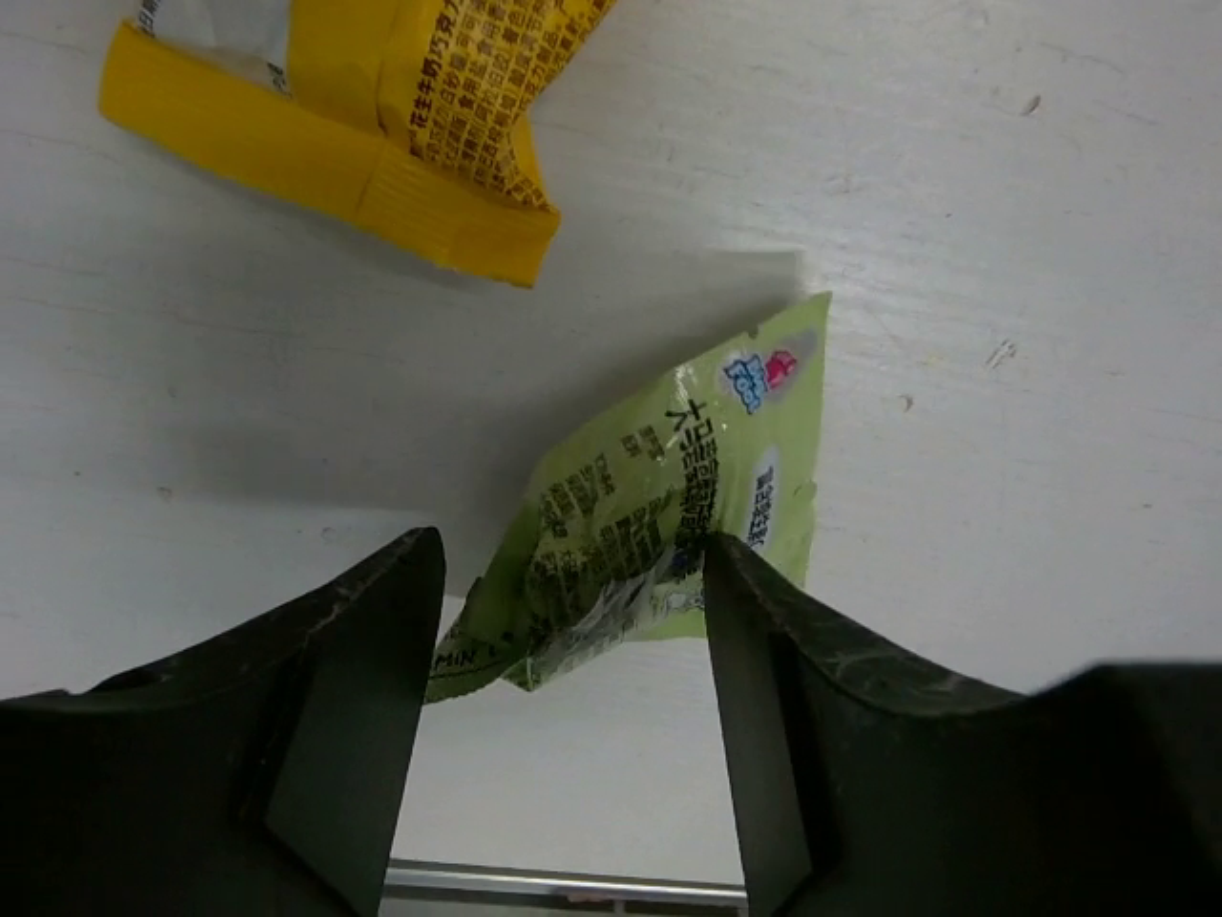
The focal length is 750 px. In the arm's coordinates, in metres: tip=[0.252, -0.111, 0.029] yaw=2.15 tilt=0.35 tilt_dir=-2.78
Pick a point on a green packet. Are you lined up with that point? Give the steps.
Green packet: at (711, 449)
Where the gripper would land: (569, 549)
Offset right in the picture ≈ 0.024 m
Offset up in the picture ≈ 0.028 m
Picture right, in the arm's axes = (cos(yaw), sin(yaw)) = (cos(2.15), sin(2.15)) = (-0.547, 0.837)
Picture up, in the arm's axes = (-sin(yaw), cos(yaw)) = (-0.837, -0.547)
Move = offset right × picture right + offset up × picture up = 0.024 × (-0.547, 0.837) + 0.028 × (-0.837, -0.547) = (-0.037, 0.005) m
Goal = tip + move = (0.252, -0.111) + (-0.037, 0.005) = (0.215, -0.106) m
Distance to move = √((-0.037)² + 0.005²) = 0.037 m
Lined up (within 0.02 m)? 0.037 ≥ 0.02, so no
